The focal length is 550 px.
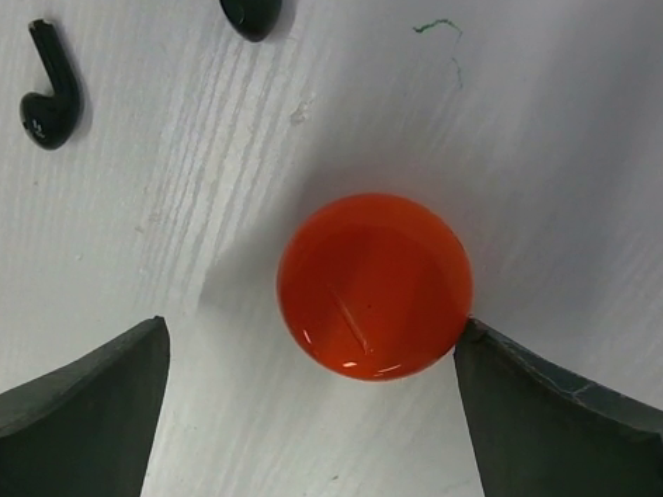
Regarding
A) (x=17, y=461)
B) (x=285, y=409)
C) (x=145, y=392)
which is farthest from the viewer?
(x=285, y=409)

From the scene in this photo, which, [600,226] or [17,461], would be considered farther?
[600,226]

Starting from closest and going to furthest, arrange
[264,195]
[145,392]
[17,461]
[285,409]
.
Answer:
1. [17,461]
2. [145,392]
3. [264,195]
4. [285,409]

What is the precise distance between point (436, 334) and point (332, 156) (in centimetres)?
5.2

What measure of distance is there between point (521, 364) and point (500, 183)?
0.050 m

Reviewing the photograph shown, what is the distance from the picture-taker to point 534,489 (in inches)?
3.75

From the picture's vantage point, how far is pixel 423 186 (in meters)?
0.141

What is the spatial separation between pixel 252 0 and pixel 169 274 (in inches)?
3.14

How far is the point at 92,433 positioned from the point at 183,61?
93mm

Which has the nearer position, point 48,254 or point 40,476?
point 40,476

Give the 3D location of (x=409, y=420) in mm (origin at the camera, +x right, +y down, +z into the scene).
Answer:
(23, 52, 164)

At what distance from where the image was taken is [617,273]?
0.140 meters

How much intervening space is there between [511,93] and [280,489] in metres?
0.141

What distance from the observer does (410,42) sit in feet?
0.428

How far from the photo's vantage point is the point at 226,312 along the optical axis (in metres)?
0.162

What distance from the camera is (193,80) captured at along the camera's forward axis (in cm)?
14.2

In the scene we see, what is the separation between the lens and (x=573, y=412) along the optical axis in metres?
0.084

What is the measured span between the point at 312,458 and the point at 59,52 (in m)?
0.140

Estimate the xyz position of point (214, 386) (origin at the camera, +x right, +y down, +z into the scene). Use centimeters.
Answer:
(-3.7, 4.4, 17.2)

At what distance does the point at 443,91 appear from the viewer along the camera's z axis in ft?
0.436

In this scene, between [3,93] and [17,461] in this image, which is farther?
[3,93]

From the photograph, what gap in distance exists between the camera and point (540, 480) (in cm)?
9.3

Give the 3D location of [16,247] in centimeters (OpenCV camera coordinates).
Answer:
(-9.8, 0.0, 16.7)
